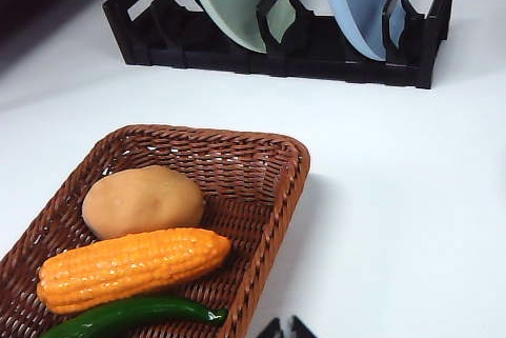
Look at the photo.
Question: Which side of centre would the orange corn appear on in a copy of this photo wrongly mirrored left-to-right once, left or right?
(A) right (B) left
Answer: A

Question: Trimming the image upward from its lower edge, which of the potato or the orange corn is the first to be trimmed off?
(A) the potato (B) the orange corn
Answer: B

